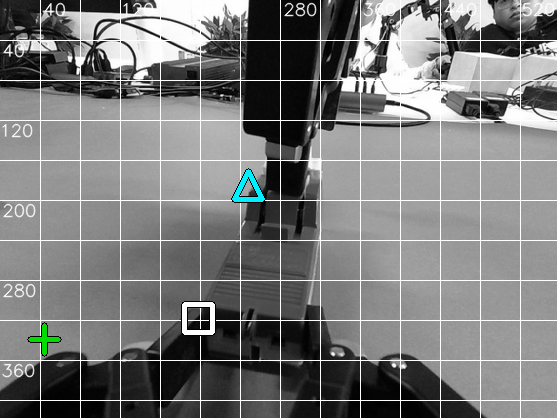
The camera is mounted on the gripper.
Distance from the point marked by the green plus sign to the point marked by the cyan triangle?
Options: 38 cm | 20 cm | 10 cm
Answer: 20 cm
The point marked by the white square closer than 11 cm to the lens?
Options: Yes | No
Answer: No
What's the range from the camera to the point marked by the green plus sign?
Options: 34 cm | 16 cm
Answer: 16 cm
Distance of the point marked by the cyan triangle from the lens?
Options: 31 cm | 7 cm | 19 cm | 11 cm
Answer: 31 cm
